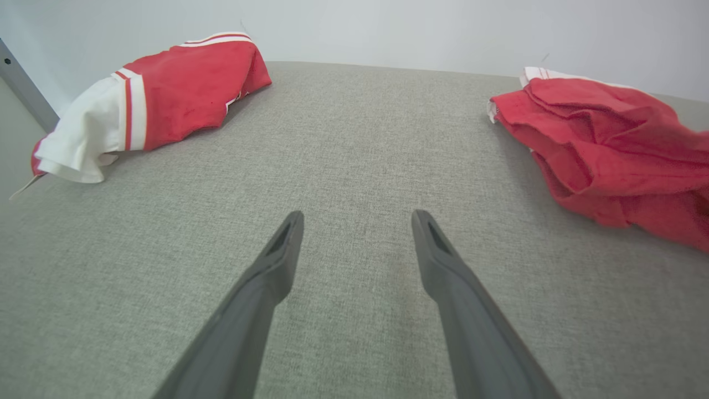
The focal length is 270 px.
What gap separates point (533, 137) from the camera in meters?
0.187

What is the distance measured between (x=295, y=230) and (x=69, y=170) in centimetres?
21.9

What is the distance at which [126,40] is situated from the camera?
0.596m

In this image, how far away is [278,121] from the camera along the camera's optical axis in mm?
263

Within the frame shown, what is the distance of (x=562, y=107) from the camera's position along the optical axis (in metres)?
0.183

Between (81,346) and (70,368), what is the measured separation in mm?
11

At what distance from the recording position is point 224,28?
1.801 feet

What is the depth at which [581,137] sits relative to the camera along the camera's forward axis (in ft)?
0.515

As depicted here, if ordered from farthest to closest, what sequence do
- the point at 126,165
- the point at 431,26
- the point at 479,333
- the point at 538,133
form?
1. the point at 431,26
2. the point at 126,165
3. the point at 538,133
4. the point at 479,333

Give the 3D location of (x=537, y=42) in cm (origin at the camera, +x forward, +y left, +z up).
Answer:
(48.6, -34.3, 31.8)

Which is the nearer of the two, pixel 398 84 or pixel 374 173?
pixel 374 173

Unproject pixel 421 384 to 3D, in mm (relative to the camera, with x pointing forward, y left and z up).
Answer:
(125, -32, -81)

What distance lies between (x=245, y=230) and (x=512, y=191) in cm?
18.7

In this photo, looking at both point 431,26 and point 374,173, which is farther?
point 431,26

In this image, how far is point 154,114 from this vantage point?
22.6cm

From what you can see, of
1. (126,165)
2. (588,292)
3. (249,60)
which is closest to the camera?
(588,292)

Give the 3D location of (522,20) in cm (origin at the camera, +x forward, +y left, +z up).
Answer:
(46.8, -30.4, 34.7)

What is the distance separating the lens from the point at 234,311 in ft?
0.219

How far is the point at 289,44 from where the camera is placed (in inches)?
21.91

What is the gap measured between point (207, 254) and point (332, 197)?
0.089m

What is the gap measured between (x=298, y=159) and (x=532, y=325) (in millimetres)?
192

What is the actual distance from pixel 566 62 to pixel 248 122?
59.8cm

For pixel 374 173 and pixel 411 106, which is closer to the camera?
pixel 374 173
